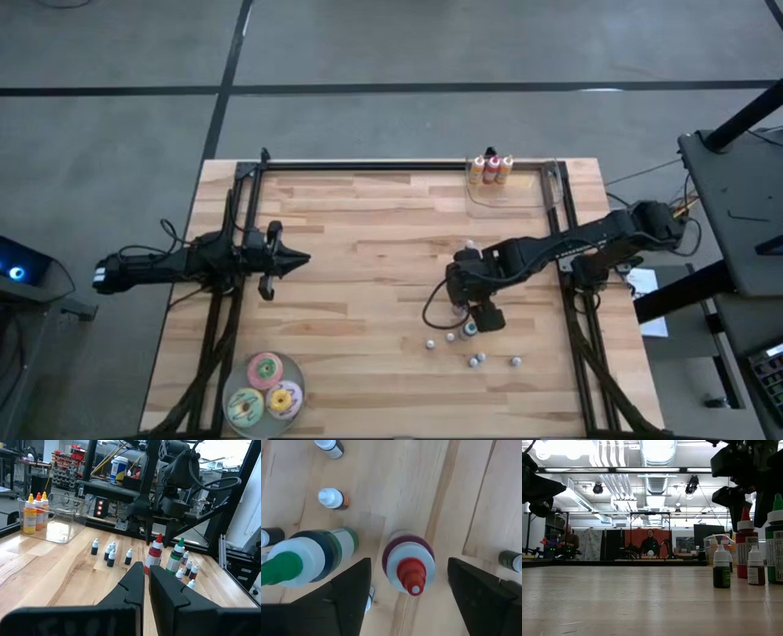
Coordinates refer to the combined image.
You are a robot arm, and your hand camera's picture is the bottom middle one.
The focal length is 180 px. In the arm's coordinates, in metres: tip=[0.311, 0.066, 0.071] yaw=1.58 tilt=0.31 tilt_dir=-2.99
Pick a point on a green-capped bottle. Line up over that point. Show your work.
Green-capped bottle: pixel (299, 560)
Where the gripper would land: (413, 567)
Error right in the picture ≈ -0.061 m
Error up in the picture ≈ 0.008 m
Picture right, in the arm's axes = (cos(yaw), sin(yaw)) = (cos(1.58), sin(1.58)) = (-0.009, 1.000)
Picture up, in the arm's axes = (-sin(yaw), cos(yaw)) = (-1.000, -0.009)
Move = error right * picture right + error up * picture up = -0.061 * (-0.009, 1.000) + 0.008 * (-1.000, -0.009) = (-0.007, -0.061) m
Goal = tip + move = (0.311, 0.066) + (-0.007, -0.061) = (0.304, 0.005) m
Distance to move = sqrt((-0.007)^2 + (-0.061)^2) = 0.061 m
Lined up already (within 0.02 m)? 0.061 >= 0.02, so no
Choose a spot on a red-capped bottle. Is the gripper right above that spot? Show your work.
Red-capped bottle: pixel (407, 565)
Where the gripper would land: (413, 567)
Error right in the picture ≈ -0.004 m
Error up in the picture ≈ 0.006 m
Picture right, in the arm's axes = (cos(yaw), sin(yaw)) = (cos(1.58), sin(1.58)) = (-0.009, 1.000)
Picture up, in the arm's axes = (-sin(yaw), cos(yaw)) = (-1.000, -0.009)
Move = error right * picture right + error up * picture up = -0.004 * (-0.009, 1.000) + 0.006 * (-1.000, -0.009) = (-0.006, -0.004) m
Goal = tip + move = (0.311, 0.066) + (-0.006, -0.004) = (0.305, 0.062) m
Distance to move = sqrt((-0.006)^2 + (-0.004)^2) = 0.007 m
Lined up (within 0.02 m)? 0.007 < 0.02, so yes
